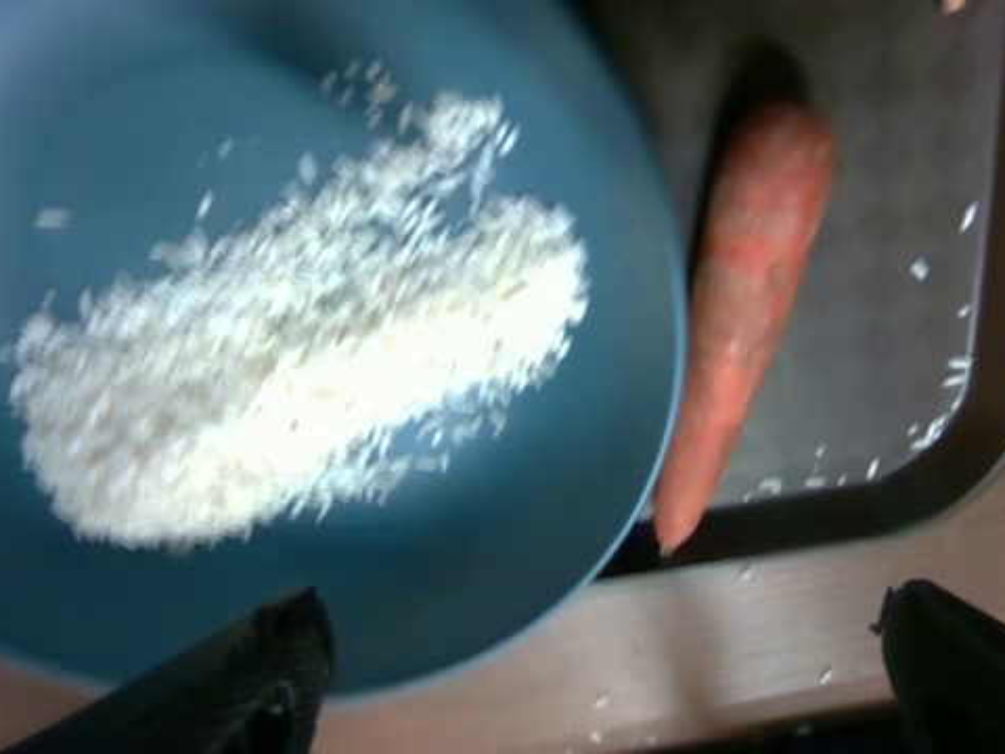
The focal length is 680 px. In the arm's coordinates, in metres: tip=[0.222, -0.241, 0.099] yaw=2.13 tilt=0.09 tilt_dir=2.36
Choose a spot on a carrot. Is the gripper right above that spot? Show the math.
Carrot: at (775, 174)
Where the gripper would land: (568, 361)
Offset right in the picture ~ 0.044 m
Offset up in the picture ~ 0.049 m
Picture right, in the arm's axes = (cos(yaw), sin(yaw)) = (cos(2.13), sin(2.13)) = (-0.531, 0.848)
Picture up, in the arm's axes = (-sin(yaw), cos(yaw)) = (-0.848, -0.531)
Move = offset right * picture right + offset up * picture up = 0.044 * (-0.531, 0.848) + 0.049 * (-0.848, -0.531) = (-0.065, 0.011) m
Target = tip + move = (0.222, -0.241) + (-0.065, 0.011) = (0.157, -0.230) m
Distance to move = sqrt((-0.065)**2 + 0.011**2) = 0.066 m
Lined up (within 0.02 m)? 0.066 >= 0.02, so no
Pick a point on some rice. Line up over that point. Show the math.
Rice: at (348, 323)
Where the gripper would land: (568, 361)
Offset right in the picture ~ -0.056 m
Offset up in the picture ~ 0.010 m
Picture right, in the arm's axes = (cos(yaw), sin(yaw)) = (cos(2.13), sin(2.13)) = (-0.531, 0.848)
Picture up, in the arm's axes = (-sin(yaw), cos(yaw)) = (-0.848, -0.531)
Move = offset right * picture right + offset up * picture up = -0.056 * (-0.531, 0.848) + 0.010 * (-0.848, -0.531) = (0.021, -0.053) m
Target = tip + move = (0.222, -0.241) + (0.021, -0.053) = (0.243, -0.294) m
Distance to move = sqrt(0.021**2 + (-0.053)**2) = 0.057 m
Lined up to begin with (within 0.02 m)? 0.057 >= 0.02, so no
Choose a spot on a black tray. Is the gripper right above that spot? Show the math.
Black tray: at (947, 93)
Where the gripper would land: (568, 361)
Offset right in the picture ~ 0.092 m
Offset up in the picture ~ 0.065 m
Picture right, in the arm's axes = (cos(yaw), sin(yaw)) = (cos(2.13), sin(2.13)) = (-0.531, 0.848)
Picture up, in the arm's axes = (-sin(yaw), cos(yaw)) = (-0.848, -0.531)
Move = offset right * picture right + offset up * picture up = 0.092 * (-0.531, 0.848) + 0.065 * (-0.848, -0.531) = (-0.104, 0.044) m
Target = tip + move = (0.222, -0.241) + (-0.104, 0.044) = (0.118, -0.197) m
Distance to move = sqrt((-0.104)**2 + 0.044**2) = 0.113 m
Lined up (within 0.02 m)? 0.113 >= 0.02, so no
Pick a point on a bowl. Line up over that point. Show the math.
Bowl: at (91, 95)
Where the gripper would land: (568, 361)
Offset right in the picture ~ -0.105 m
Offset up in the picture ~ 0.064 m
Picture right, in the arm's axes = (cos(yaw), sin(yaw)) = (cos(2.13), sin(2.13)) = (-0.531, 0.848)
Picture up, in the arm's axes = (-sin(yaw), cos(yaw)) = (-0.848, -0.531)
Move = offset right * picture right + offset up * picture up = -0.105 * (-0.531, 0.848) + 0.064 * (-0.848, -0.531) = (0.001, -0.123) m
Target = tip + move = (0.222, -0.241) + (0.001, -0.123) = (0.223, -0.364) m
Distance to move = sqrt(0.001**2 + (-0.123)**2) = 0.123 m
Lined up to begin with (within 0.02 m)? 0.123 >= 0.02, so no
